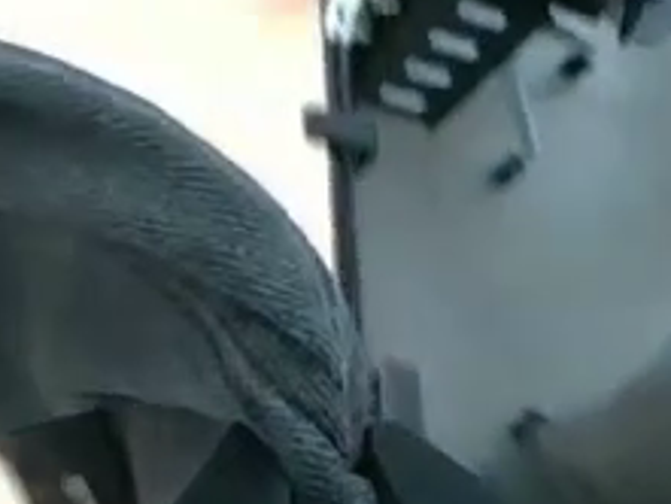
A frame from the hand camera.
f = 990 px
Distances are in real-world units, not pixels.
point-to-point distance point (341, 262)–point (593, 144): 1.648m
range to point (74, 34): 0.643m
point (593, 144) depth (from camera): 2.209m
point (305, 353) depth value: 0.098m
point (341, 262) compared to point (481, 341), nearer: point (341, 262)
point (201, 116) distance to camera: 0.666m
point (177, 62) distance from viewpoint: 0.676m
